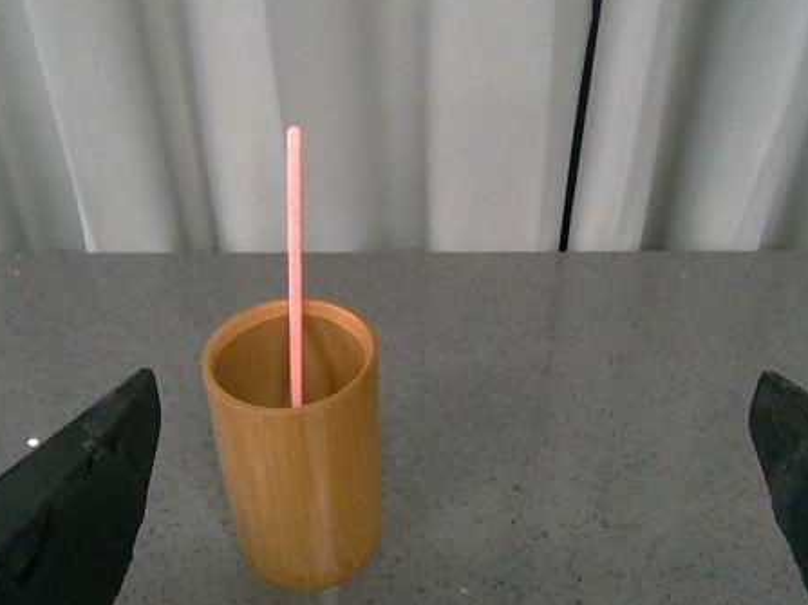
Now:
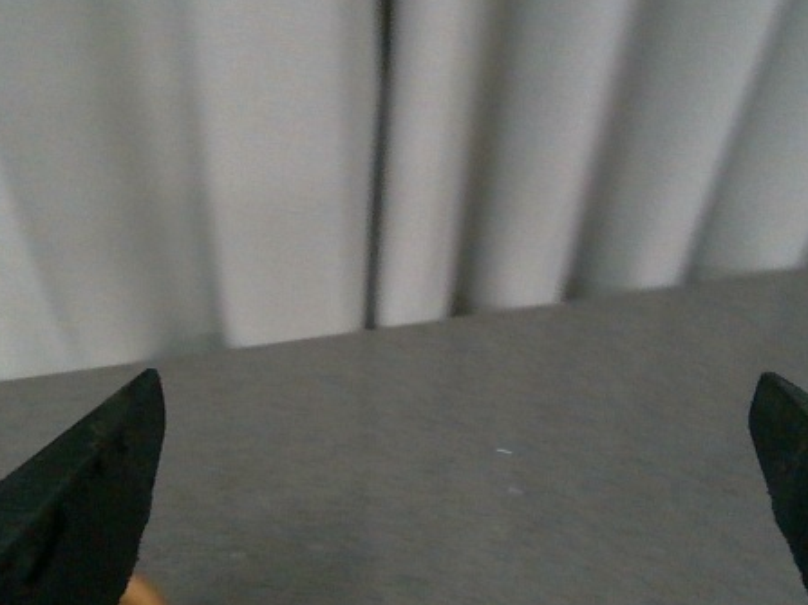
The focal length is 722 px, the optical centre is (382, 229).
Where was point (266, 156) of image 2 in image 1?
[480, 62]
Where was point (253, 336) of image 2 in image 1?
[454, 244]
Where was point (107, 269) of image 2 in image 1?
[337, 162]
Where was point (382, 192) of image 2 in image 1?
[583, 115]
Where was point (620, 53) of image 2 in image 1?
out of view
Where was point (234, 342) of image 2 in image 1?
[436, 248]
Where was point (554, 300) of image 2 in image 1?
[754, 247]
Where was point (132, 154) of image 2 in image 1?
[368, 60]
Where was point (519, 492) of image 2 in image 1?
[699, 388]
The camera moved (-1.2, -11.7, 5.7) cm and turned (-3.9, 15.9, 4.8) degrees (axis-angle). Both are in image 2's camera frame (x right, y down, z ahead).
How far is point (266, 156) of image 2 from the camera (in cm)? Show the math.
In image 1: (480, 62)
Lens distortion: small
Without the rotation = (480, 62) rotated by (3.9, -15.9, -4.8) degrees = (262, 9)
Shift in y = 9 - 156 = -147 px
Pixels from centre = 9 - 229 = -220 px
Depth = (focal length * move down - pixels from centre * move ahead) / shift = (722 * (-11.7) - (-220) * 5.7) / (-147) = (-8447.4 - (-1254)) / (-147) = -7193.4 / (-147) = 48.9 cm
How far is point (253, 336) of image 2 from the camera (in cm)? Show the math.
In image 1: (454, 244)
Lens distortion: small
Without the rotation = (454, 244) rotated by (3.9, -15.9, -4.8) degrees = (251, 197)
Shift in y = 197 - 336 = -139 px
Pixels from centre = 197 - 229 = -32 px
Depth = (focal length * move down - pixels from centre * move ahead) / shift = (722 * (-11.7) - (-32) * 5.7) / (-139) = (-8447.4 - (-182.4)) / (-139) = -8265 / (-139) = 59.5 cm
